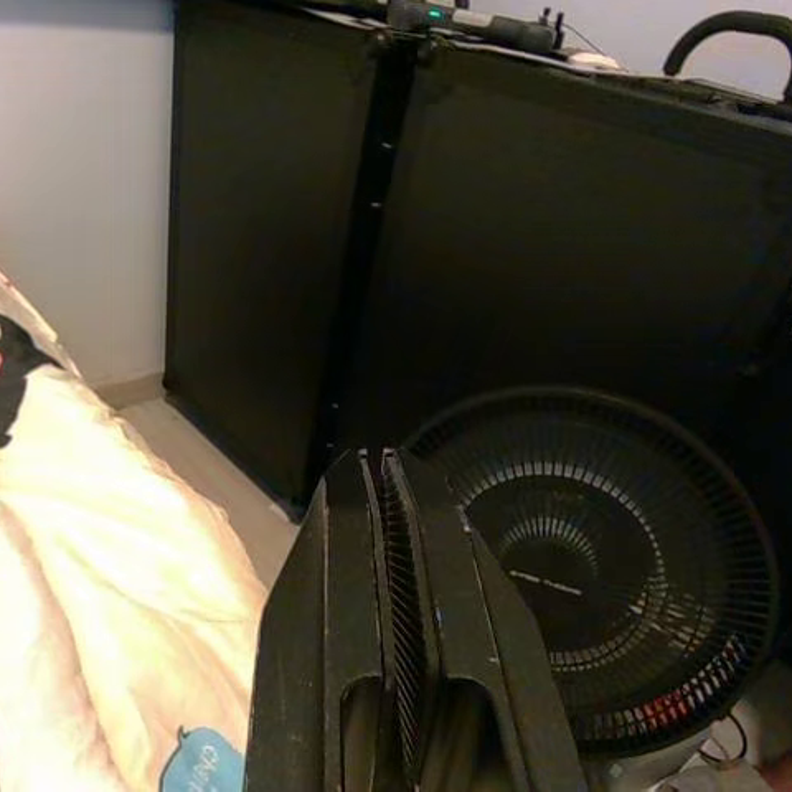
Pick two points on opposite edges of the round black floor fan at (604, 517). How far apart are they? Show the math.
True span ≈ 31.4 cm
Opposite edges: (532, 390), (718, 717)
Apparent span = √((718 - 532)² + (717 - 390)²) = 376 px
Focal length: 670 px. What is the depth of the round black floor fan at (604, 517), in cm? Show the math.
Distance = focal length · true span / apparent span = 670 · 31.4 / 376 = 56.0 cm
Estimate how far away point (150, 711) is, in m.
0.409
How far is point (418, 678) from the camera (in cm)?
7.0
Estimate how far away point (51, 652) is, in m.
0.372
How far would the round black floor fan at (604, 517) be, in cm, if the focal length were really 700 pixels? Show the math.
Distance = focal length · true span / apparent span = 700 · 31.4 / 376 = 58.5 cm
